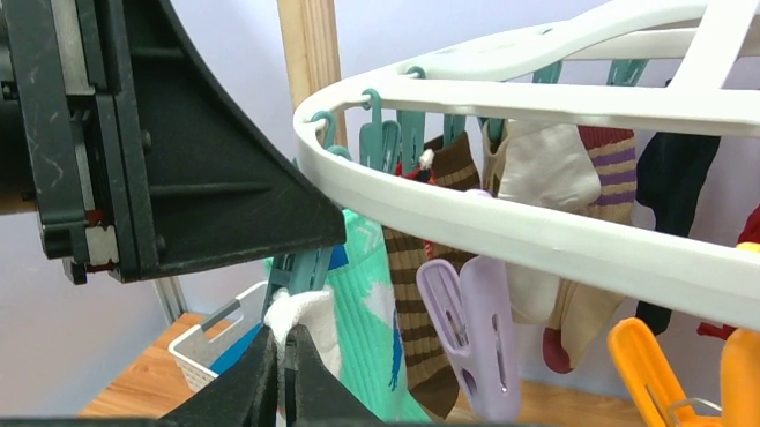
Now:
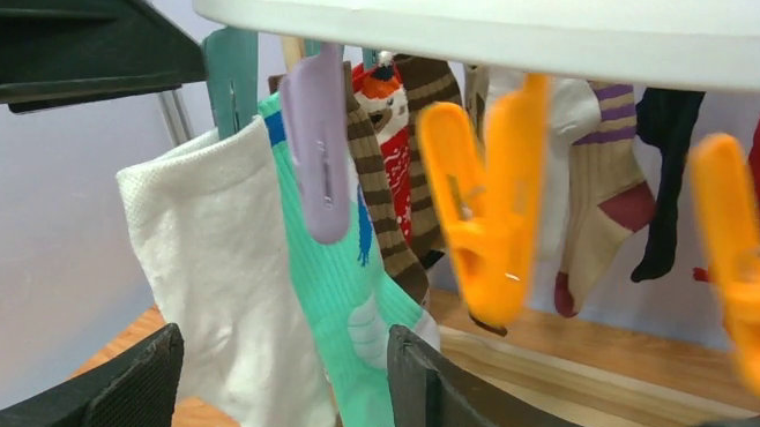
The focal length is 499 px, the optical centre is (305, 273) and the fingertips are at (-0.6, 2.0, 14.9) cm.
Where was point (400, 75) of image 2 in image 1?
[433, 172]
